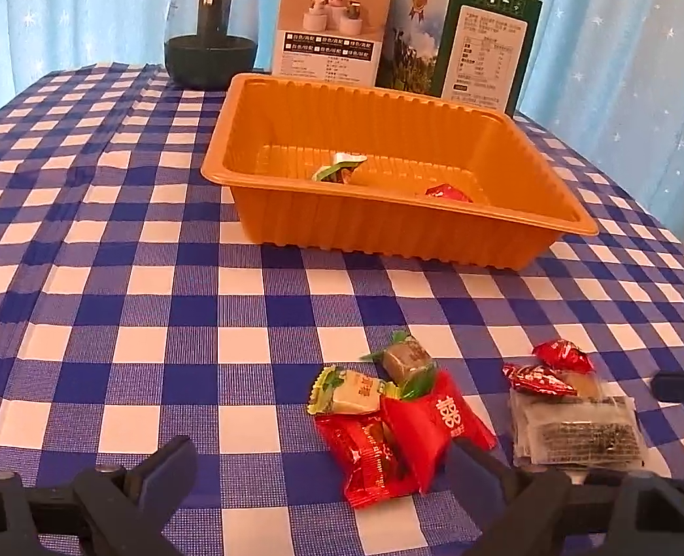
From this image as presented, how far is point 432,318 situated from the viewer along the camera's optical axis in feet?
0.99

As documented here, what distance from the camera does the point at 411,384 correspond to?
244 mm

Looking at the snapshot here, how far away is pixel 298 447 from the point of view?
8.39 inches

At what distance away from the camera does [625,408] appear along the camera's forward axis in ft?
0.78

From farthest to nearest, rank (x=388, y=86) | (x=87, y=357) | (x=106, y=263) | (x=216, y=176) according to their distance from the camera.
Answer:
(x=388, y=86), (x=106, y=263), (x=216, y=176), (x=87, y=357)

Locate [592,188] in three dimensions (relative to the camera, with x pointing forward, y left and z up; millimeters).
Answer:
(542, -309, 117)

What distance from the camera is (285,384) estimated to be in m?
0.24

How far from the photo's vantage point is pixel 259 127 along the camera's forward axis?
1.430 ft

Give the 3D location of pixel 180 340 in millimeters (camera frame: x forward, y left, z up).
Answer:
(252, 87, -33)

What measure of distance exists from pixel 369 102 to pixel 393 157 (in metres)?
0.06

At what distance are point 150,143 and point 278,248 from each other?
0.20 m

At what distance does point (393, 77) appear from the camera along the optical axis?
0.63 meters

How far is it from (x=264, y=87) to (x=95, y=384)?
0.31m

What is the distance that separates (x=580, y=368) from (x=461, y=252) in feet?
0.39

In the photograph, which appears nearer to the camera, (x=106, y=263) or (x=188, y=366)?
(x=188, y=366)

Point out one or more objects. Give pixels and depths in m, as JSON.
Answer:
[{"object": "desk", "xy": [74, 304], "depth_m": 0.257}]

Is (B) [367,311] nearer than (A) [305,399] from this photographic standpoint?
No

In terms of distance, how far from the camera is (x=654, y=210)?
0.94m
